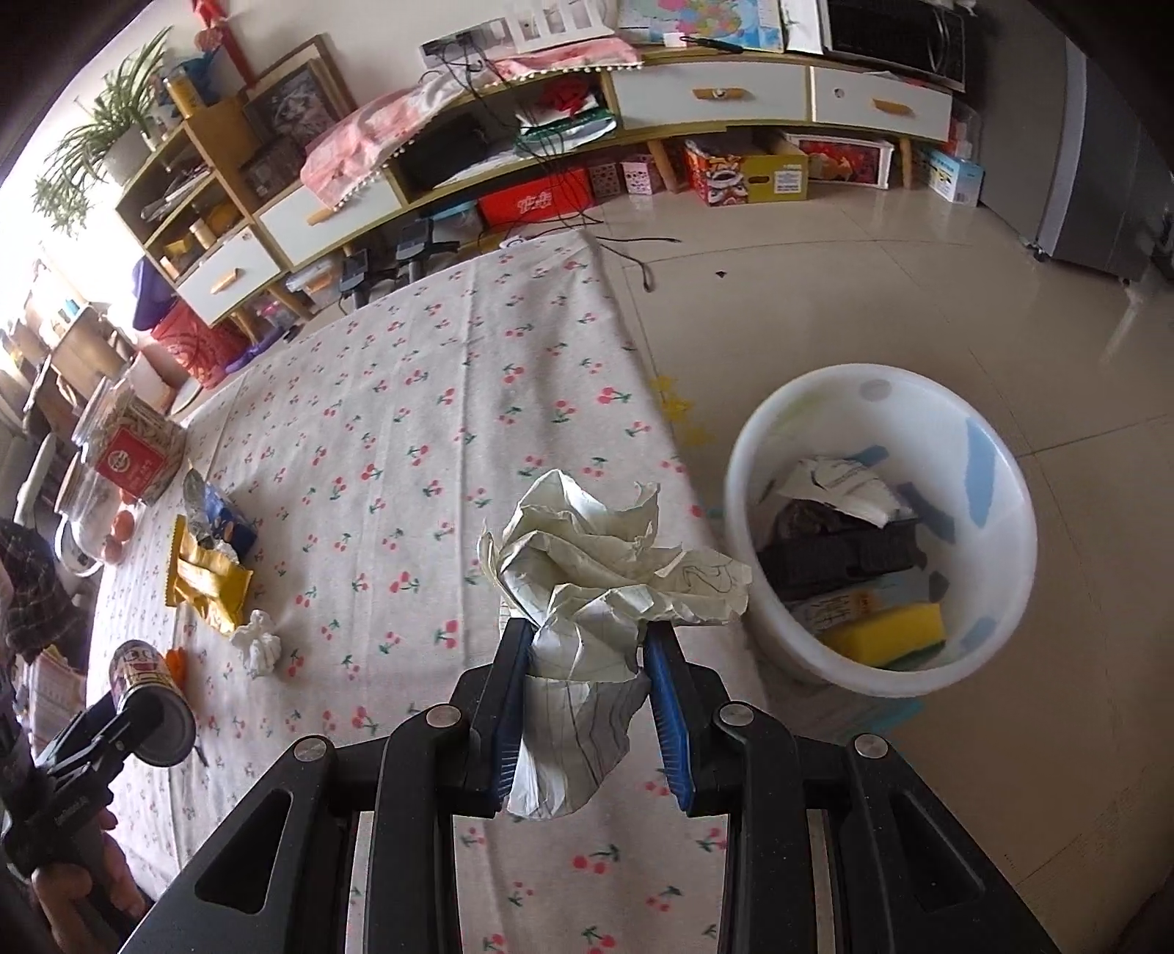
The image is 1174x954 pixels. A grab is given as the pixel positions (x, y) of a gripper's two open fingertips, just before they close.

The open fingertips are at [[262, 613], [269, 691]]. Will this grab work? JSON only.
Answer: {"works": true}

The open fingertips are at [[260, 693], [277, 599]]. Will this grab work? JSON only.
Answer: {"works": true}

